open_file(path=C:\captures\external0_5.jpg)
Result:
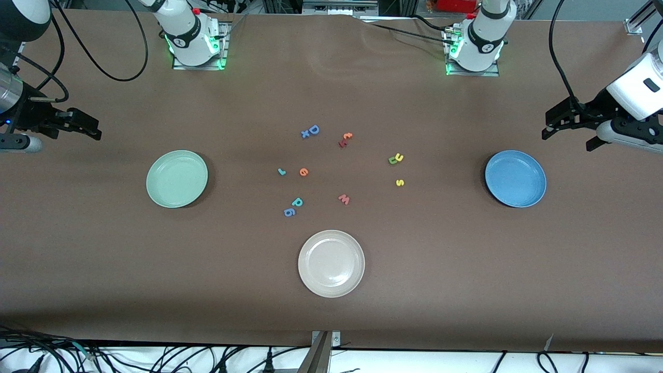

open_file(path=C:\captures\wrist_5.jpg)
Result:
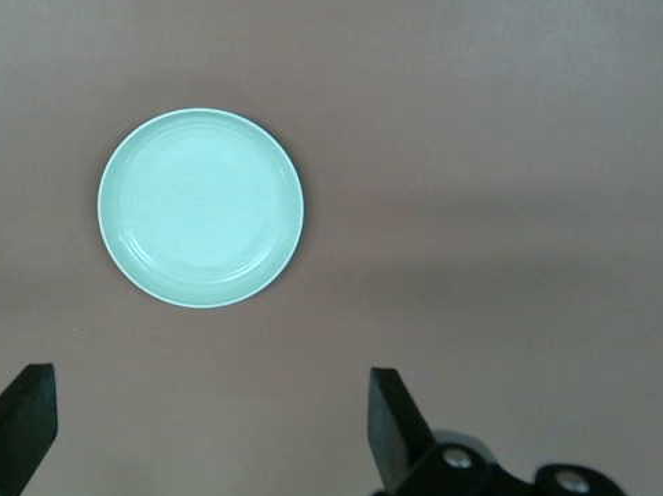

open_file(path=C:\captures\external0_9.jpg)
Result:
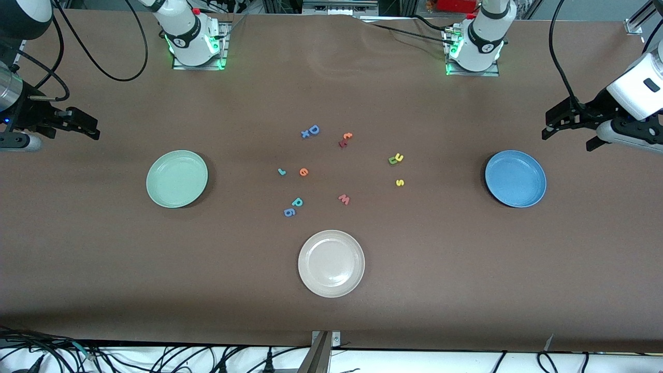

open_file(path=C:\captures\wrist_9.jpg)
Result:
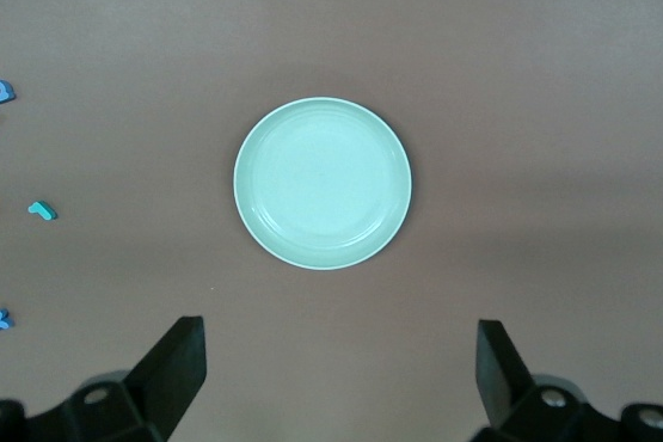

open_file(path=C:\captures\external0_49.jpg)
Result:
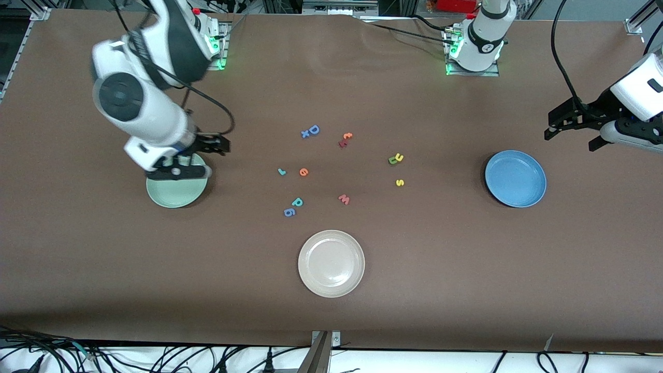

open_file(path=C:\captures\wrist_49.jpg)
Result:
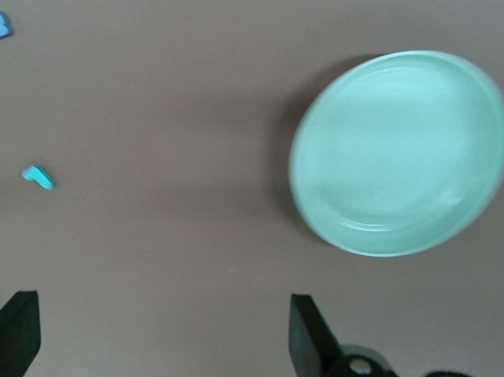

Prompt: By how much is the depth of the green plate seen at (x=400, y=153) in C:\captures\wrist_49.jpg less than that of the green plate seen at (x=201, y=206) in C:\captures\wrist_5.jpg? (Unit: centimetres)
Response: 13.0

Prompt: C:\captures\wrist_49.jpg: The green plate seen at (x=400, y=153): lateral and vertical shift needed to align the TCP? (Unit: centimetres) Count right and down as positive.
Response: [20.6, -2.8]

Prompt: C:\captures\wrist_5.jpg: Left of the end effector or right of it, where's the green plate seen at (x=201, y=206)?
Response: left

